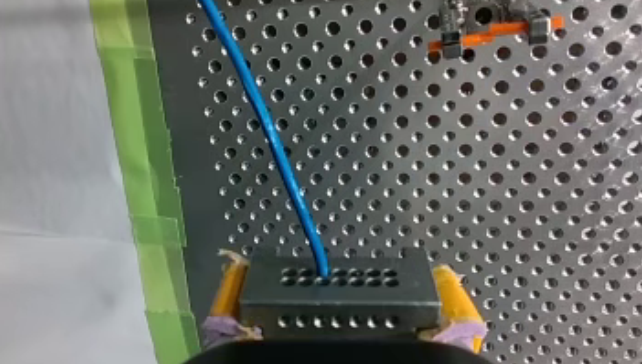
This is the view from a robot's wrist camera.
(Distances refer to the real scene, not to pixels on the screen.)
### Next, the distance between pixel <560, 145> and pixel <524, 264>.
about 8.8 cm

### Next, the distance between pixel <117, 48> and pixel <108, 244>.
about 16.1 cm

### Next, the distance between pixel <489, 202> and pixel <132, 251>.
about 27.8 cm

### what is distance of pixel <524, 264> to the camera
about 37.9 cm

### Compare the depth of pixel <628, 246> and pixel <132, 251>; which is closer to the camera?
pixel <628, 246>

### Compute the depth of pixel <117, 48> in camera coordinates.
about 37.2 cm

### Which of the two, pixel <108, 244> or pixel <489, 202>, is further from the camera?
pixel <108, 244>

### Checking: how far is pixel <560, 145> from my camera right now?
about 34.4 cm

